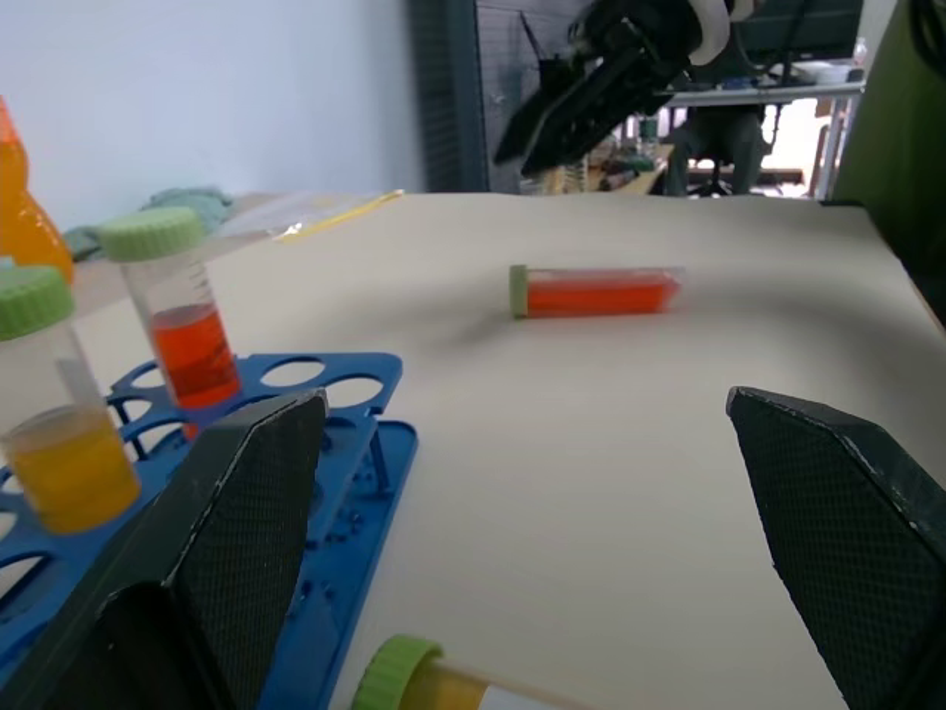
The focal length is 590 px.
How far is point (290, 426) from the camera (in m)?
0.085
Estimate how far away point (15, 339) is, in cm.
14.5
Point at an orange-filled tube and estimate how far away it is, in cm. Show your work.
Position in the image: (540, 292)
Endpoints: (510, 291), (677, 291)
Apparent span = 677 - 510 = 167 px
Real span ≈ 10.9 cm
Distance = focal length × real span / apparent span = 590 × 10.9 / 167 = 38.5 cm
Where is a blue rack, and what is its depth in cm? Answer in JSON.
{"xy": [352, 525], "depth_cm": 21.9}
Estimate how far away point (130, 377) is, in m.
0.260
